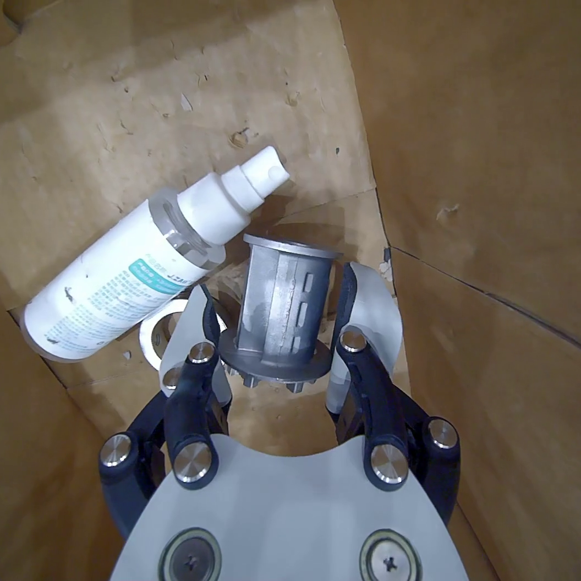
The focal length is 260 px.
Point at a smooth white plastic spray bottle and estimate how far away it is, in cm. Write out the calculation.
Location: (124, 280)
Opposite edges: (128, 214), (184, 289)
Apparent size = √((184 − 128)² + (289 − 214)²) = 94 px
True size ≈ 3.6 cm
Depth = focal length × true size ÷ apparent size = 260 × 3.6 ÷ 94 = 10.0 cm
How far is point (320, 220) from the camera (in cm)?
13.4
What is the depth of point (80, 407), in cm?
16.5
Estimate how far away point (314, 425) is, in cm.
18.8
